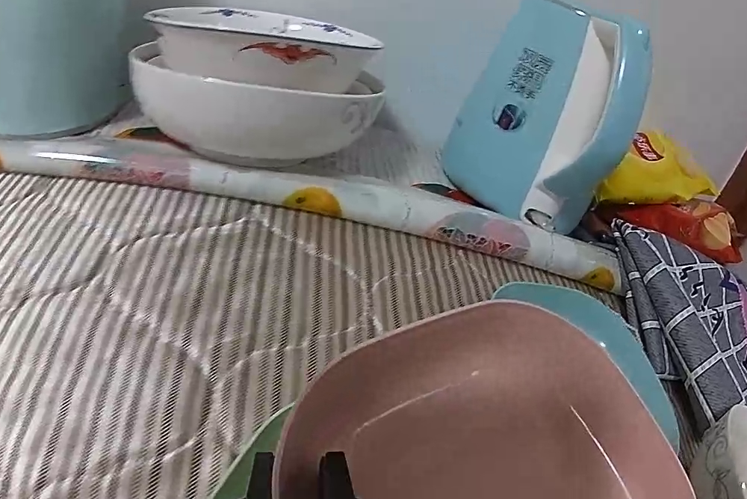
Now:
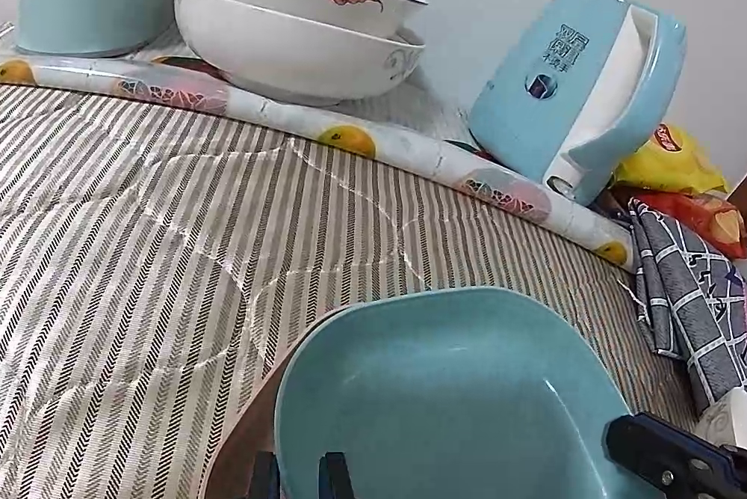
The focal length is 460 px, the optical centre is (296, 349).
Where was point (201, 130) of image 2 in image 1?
[165, 207]
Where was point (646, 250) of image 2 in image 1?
[633, 273]
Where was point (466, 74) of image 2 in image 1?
[436, 110]
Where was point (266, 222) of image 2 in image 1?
[231, 301]
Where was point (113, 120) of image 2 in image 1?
[80, 203]
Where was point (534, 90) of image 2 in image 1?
[502, 121]
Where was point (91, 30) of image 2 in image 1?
[55, 107]
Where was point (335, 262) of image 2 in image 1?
[301, 336]
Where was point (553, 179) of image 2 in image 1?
[530, 212]
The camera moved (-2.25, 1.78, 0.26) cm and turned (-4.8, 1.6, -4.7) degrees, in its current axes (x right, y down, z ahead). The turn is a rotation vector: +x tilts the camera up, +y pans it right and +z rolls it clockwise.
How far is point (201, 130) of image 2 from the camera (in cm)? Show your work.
In image 1: (165, 207)
Lens distortion: too large to triangulate
Estimated depth ≈ 26.6 cm
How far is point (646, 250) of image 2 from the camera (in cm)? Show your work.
In image 1: (633, 273)
Lens distortion: too large to triangulate
Estimated depth ≈ 29.7 cm
